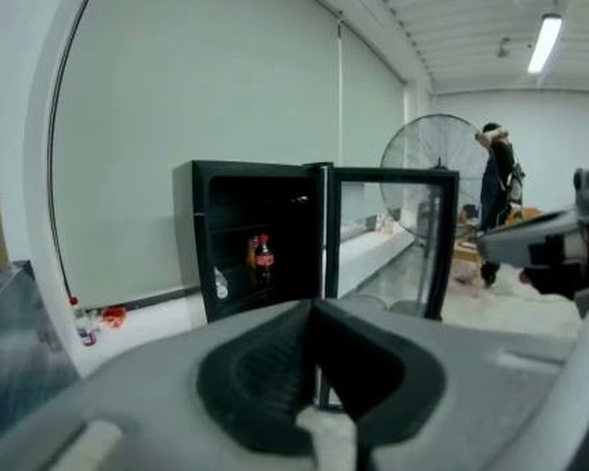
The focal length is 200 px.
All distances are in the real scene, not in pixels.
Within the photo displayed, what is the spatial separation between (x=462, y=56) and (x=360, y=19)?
187.4 centimetres

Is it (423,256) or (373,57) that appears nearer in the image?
(423,256)

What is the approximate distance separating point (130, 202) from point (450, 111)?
15.033 ft

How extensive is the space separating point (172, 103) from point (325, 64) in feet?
4.084

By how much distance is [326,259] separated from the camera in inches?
25.27

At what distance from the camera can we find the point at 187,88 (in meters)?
0.757

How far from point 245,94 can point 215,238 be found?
0.817 meters

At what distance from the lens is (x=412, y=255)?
0.604 m

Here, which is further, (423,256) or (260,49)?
(260,49)

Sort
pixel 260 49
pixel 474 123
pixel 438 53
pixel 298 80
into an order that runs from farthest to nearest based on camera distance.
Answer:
pixel 474 123, pixel 438 53, pixel 298 80, pixel 260 49

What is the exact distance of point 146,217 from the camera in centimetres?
82.3

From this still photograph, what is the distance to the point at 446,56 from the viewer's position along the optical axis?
6.026ft

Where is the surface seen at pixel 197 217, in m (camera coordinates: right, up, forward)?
(-0.211, 0.035, 0.420)

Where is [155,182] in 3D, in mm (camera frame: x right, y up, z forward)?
(-633, 220, 805)

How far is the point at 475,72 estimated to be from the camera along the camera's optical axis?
1935mm

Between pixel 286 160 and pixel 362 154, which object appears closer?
pixel 286 160

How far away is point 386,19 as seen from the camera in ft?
4.363

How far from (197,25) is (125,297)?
1.393 metres

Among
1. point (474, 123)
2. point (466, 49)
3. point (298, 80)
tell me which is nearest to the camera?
point (298, 80)

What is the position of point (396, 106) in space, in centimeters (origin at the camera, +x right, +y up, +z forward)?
(139.9, 174.1, 224.8)

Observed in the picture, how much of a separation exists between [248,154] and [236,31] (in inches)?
28.98

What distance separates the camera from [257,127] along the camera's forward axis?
1.064 m

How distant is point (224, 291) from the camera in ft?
1.921
